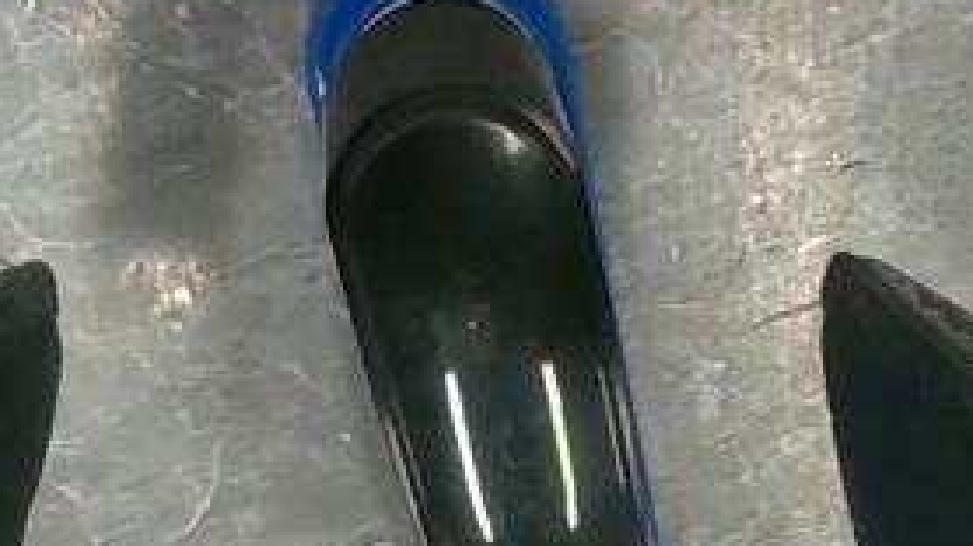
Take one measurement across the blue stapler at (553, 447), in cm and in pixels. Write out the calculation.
Real span: about 2.7 cm
Endpoints: (402, 475), (636, 433)
Apparent span = sqrt((636 - 402)^2 + (475 - 433)^2) = 238 px
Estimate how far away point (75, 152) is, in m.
0.198
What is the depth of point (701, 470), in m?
0.214
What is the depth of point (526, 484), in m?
0.152
